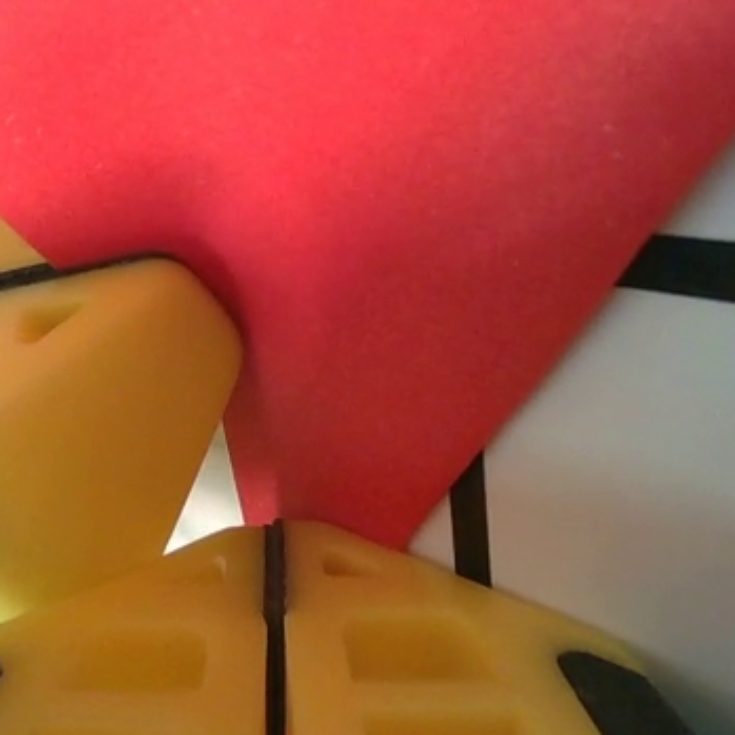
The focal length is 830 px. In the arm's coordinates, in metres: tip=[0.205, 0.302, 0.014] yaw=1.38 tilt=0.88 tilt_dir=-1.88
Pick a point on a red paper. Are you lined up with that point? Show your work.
Red paper: at (378, 32)
Where the gripper would land, going straight down: (305, 551)
Gap right in the image ≈ 0.018 m
Gap up in the image ≈ 0.060 m
Image right, in the arm's axes = (cos(yaw), sin(yaw)) = (cos(1.38), sin(1.38)) = (0.190, 0.982)
Image up, in the arm's axes = (-sin(yaw), cos(yaw)) = (-0.982, 0.190)
Move = gap right × image right + gap up × image up = 0.018 × (0.190, 0.982) + 0.060 × (-0.982, 0.190) = (-0.056, 0.029) m
New position = tip + move = (0.205, 0.302) + (-0.056, 0.029) = (0.149, 0.331) m
Distance to move = √((-0.056)² + 0.029²) = 0.063 m
Lined up (within 0.02 m)? 0.063 ≥ 0.02, so no
